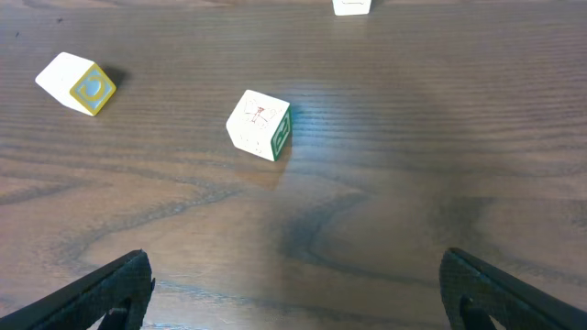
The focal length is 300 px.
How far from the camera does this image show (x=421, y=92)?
222 millimetres

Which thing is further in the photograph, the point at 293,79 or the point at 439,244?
the point at 293,79

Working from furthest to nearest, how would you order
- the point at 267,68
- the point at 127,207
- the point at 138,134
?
the point at 267,68 → the point at 138,134 → the point at 127,207

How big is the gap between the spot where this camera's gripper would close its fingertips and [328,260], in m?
0.084

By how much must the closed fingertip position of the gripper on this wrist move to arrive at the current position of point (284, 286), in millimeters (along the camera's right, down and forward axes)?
(-3, 35, 74)

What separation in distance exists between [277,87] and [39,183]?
0.180 meters

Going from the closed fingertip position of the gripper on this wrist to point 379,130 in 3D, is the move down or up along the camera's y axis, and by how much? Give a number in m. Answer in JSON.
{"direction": "up", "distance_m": 0.058}

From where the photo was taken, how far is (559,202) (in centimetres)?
18.1

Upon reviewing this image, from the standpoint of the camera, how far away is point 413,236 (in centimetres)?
17.7

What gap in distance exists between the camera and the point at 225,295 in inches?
6.60

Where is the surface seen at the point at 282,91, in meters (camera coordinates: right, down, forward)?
(-0.006, -0.055, 0.228)

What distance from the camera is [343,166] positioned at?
0.199 metres

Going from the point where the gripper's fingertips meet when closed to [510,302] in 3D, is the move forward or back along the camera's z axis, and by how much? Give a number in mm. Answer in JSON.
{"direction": "back", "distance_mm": 32}

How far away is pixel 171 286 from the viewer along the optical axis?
17.1cm

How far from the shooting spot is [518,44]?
0.779 ft

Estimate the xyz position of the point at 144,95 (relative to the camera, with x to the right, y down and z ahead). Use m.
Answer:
(-0.115, -0.053, 0.232)

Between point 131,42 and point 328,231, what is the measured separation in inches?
9.14

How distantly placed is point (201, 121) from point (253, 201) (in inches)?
2.95

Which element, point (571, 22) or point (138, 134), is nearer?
point (138, 134)

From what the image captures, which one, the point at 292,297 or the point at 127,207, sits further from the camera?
the point at 127,207

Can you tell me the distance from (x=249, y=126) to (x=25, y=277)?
16.2 centimetres

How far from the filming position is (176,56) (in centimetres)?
24.9

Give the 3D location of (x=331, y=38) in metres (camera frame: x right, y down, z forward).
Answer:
(0.034, -0.106, 0.250)

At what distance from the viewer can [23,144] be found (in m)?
0.218

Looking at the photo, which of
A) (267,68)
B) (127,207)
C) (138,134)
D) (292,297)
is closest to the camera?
(292,297)

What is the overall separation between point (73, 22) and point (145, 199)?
20.3cm

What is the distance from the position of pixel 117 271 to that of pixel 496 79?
0.872 ft
